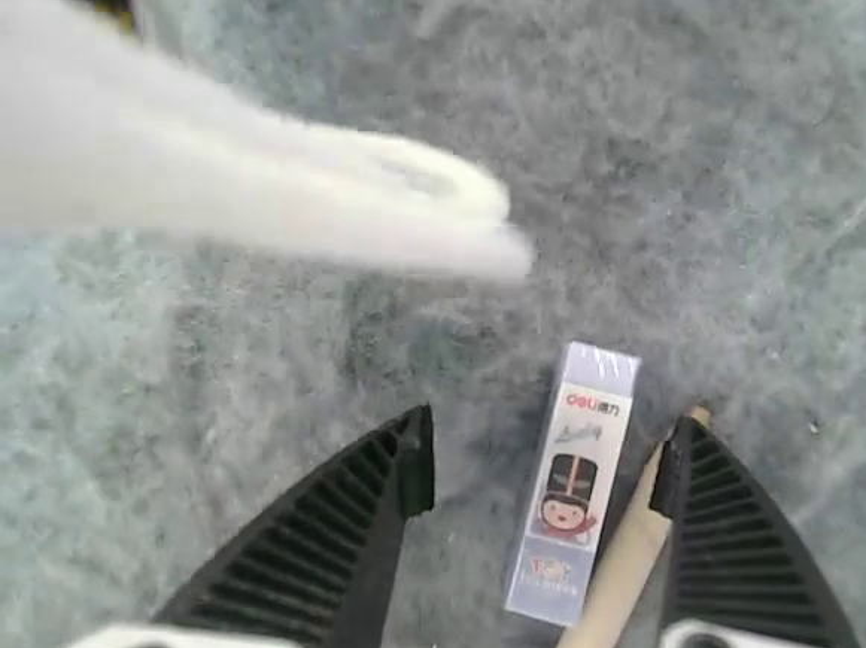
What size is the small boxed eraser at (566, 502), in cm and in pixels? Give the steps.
Actual size ≈ 6.0 cm
Edges: (538, 618), (604, 351)
Size in pixels = √((604 − 538)² + (618 − 351)²) = 275 px
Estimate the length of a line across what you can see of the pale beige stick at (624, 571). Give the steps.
Actual size ≈ 1.1 cm
Edges: (602, 560), (646, 582)
Size in pixels = √((646 − 602)² + (582 − 560)²) = 49 px
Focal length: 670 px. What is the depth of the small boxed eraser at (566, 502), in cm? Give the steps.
Distance from the camera = focal length × actual size / size in pixels = 670 × 6.0 / 275 = 14.6 cm
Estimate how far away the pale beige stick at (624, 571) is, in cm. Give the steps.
Distance from the camera = focal length × actual size / size in pixels = 670 × 1.1 / 49 = 15.0 cm
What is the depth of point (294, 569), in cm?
8.9
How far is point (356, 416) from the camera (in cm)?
16.4
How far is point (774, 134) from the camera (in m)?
0.161
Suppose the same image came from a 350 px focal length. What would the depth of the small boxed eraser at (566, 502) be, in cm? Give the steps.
Distance from the camera = focal length × actual size / size in pixels = 350 × 6.0 / 275 = 7.6 cm
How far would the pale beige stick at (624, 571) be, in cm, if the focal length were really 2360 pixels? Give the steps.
Distance from the camera = focal length × actual size / size in pixels = 2360 × 1.1 / 49 = 53.0 cm
